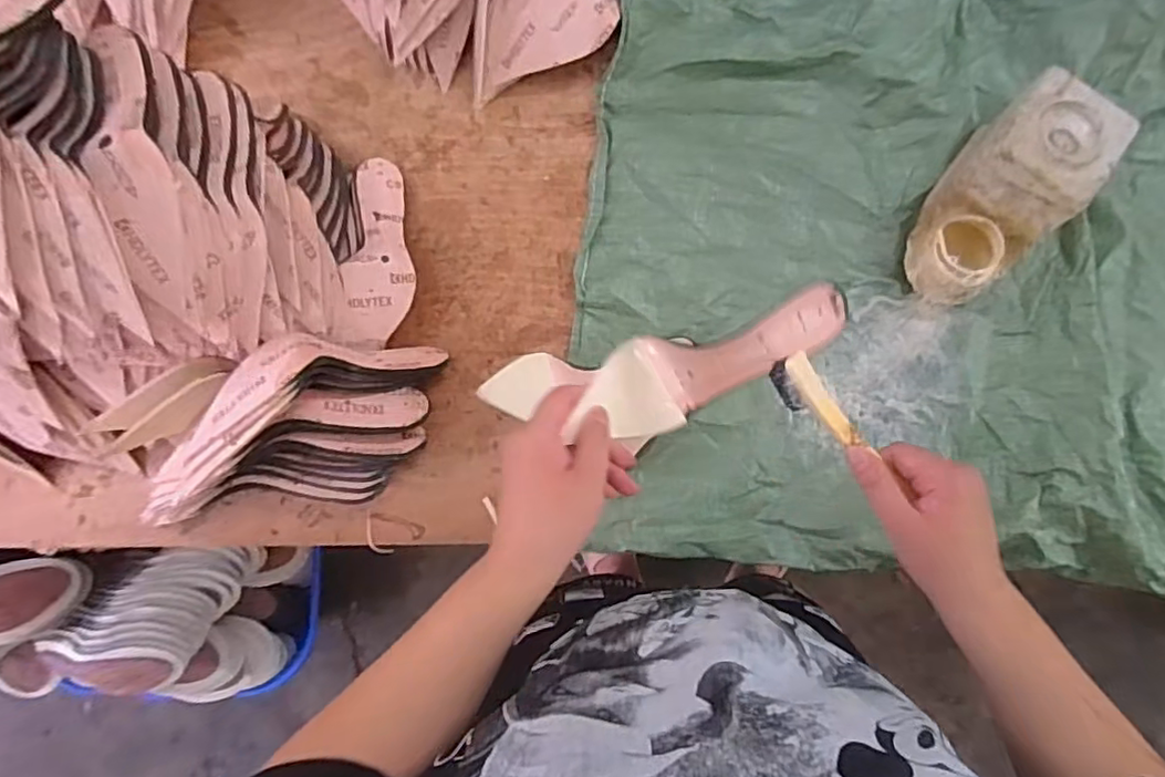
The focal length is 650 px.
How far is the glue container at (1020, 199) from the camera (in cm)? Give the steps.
Opposite edges: (906, 282), (1112, 100)
True span ≈ 27.2 cm
Span in pixels = sqrt((1112 - 906)^2 + (282 - 100)^2) = 275 px
Distance = focal length * true span / span in pixels = 650 * 27.2 / 275 = 64.3 cm
